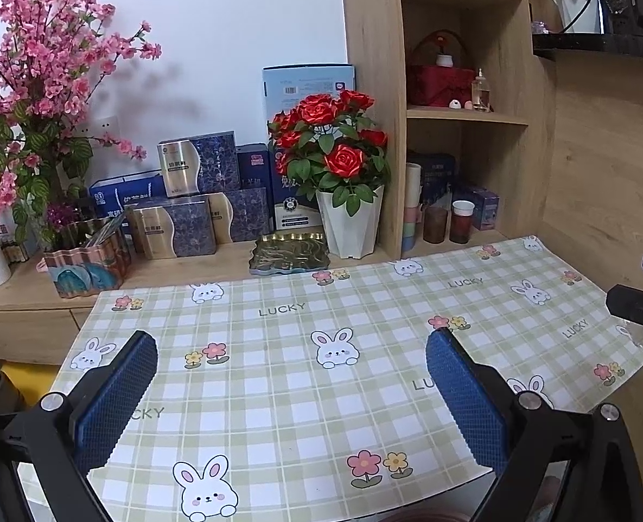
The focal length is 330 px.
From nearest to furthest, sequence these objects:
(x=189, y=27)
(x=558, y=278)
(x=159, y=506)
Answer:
(x=159, y=506) < (x=558, y=278) < (x=189, y=27)

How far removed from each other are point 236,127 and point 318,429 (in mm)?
887

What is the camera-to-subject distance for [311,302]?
0.68 metres

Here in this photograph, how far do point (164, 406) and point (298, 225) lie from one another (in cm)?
72.4

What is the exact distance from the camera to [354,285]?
726mm

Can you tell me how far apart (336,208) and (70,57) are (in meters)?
0.81

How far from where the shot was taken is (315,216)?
1.05 metres

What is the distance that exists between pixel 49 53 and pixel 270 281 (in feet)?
2.63

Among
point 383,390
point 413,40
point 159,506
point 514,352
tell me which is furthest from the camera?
point 413,40

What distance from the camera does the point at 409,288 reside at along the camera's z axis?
70.6 cm

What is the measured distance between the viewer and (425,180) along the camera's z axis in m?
1.07

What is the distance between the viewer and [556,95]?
719 mm

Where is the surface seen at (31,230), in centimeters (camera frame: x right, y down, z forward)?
(-96.9, -8.4, 80.5)

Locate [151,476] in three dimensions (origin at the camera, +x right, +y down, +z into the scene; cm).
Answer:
(-20.8, 28.7, 32.4)

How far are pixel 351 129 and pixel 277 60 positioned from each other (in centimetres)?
45.6

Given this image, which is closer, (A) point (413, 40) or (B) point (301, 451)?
(B) point (301, 451)

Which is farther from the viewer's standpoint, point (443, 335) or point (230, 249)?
point (230, 249)

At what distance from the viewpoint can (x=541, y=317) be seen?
0.58m

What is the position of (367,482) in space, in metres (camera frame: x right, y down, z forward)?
(0.062, 0.271, 0.341)

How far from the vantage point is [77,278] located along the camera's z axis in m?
0.70

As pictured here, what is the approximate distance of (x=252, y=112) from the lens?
949mm

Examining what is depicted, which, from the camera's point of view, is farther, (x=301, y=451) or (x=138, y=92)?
(x=138, y=92)

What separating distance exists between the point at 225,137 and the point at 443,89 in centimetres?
65.1
